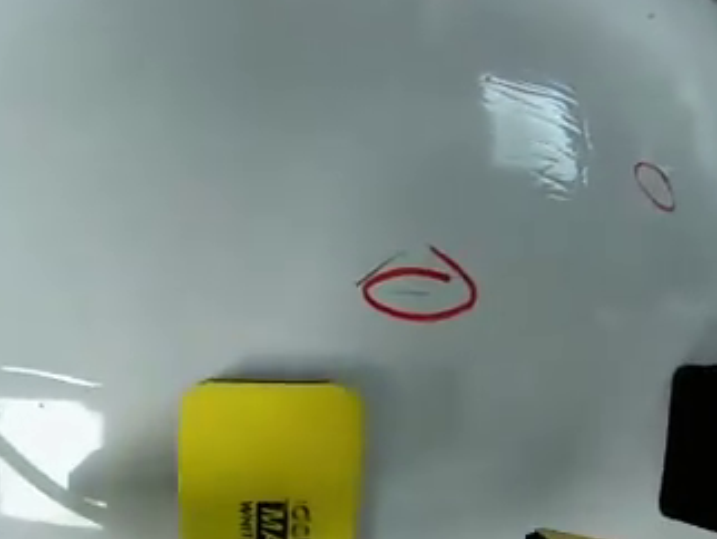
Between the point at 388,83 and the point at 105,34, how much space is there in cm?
11.7

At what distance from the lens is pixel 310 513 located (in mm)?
106

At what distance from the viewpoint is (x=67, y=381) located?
0.127 meters

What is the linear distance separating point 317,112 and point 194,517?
140 millimetres

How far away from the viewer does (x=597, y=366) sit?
0.564 ft

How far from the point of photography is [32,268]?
0.132 meters

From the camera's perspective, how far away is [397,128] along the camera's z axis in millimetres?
172

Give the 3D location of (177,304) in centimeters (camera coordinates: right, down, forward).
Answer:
(-5.7, 1.0, 14.1)

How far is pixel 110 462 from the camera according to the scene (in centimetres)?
12.4

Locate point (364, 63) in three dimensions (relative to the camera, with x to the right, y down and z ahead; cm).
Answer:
(0.5, -8.3, 17.6)

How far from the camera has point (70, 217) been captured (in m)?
0.139

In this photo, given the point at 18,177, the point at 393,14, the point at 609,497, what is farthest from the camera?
the point at 393,14

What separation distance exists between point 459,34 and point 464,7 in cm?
2.1

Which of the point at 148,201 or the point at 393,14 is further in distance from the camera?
the point at 393,14

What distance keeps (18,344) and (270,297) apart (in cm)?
8.8

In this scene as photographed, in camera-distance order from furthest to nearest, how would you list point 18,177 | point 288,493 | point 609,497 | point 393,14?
point 393,14 → point 609,497 → point 18,177 → point 288,493

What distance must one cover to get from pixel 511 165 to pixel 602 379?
0.303 feet

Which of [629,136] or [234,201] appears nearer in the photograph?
[234,201]

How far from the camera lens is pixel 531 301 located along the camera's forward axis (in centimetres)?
17.0

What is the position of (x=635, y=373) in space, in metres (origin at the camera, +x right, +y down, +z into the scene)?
(0.124, 0.039, 0.177)

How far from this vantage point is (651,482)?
17.0 centimetres

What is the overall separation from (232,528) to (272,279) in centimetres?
7.8

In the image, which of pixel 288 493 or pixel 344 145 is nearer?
pixel 288 493
